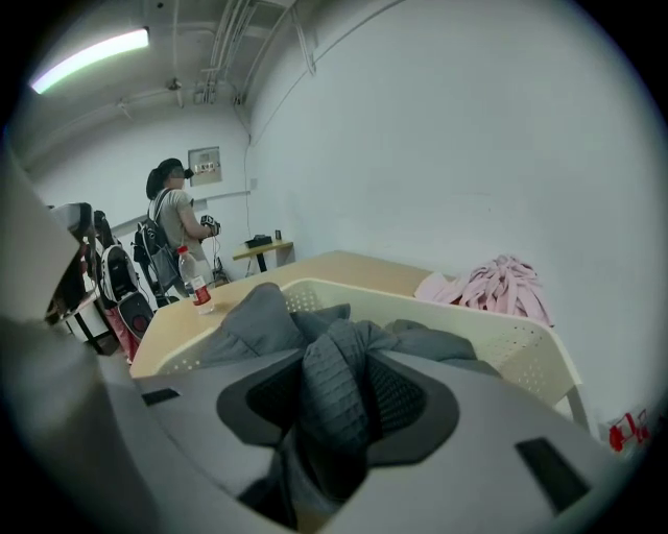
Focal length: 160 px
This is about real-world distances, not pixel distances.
- Point column 332, row 215 to point column 245, row 146, how far?
- Just about 2.20m.
- Estimate the camera's range to point column 406, row 223.
- Maybe 0.65m.
- Which is closest to the camera between point column 468, row 170 and point column 284, row 244?
- Point column 468, row 170, by the look of it.
- depth of point column 278, row 132
- About 1.22m.
- Does point column 332, row 215 or point column 245, row 146 sit farther from the camera?
- I'd go with point column 245, row 146.
- camera to point column 238, row 191 distance pls
- I'd say 2.04m.
- Estimate the distance that separates point column 284, row 244 and point column 238, row 191.
- Straight line: 1.37m.
